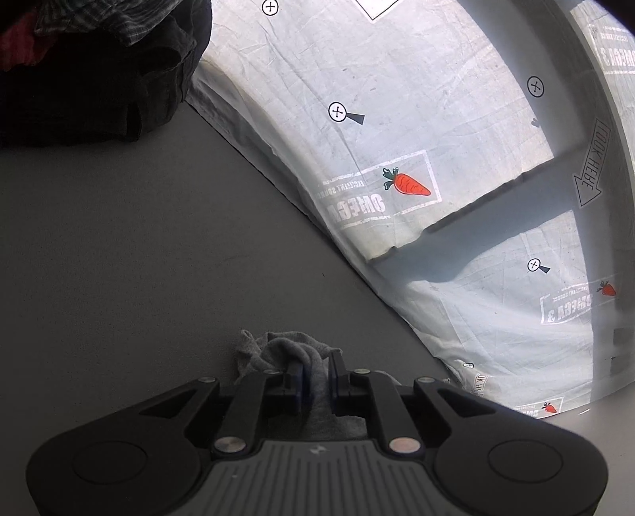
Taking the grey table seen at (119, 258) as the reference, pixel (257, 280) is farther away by 106 millimetres.
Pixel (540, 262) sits 401 millimetres from the camera.
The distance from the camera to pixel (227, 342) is 243 millimetres.
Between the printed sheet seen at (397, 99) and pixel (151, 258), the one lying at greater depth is the printed sheet seen at (397, 99).
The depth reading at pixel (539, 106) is 246 millimetres.
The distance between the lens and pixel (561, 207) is 324 millimetres.
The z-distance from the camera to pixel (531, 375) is 601 millimetres.
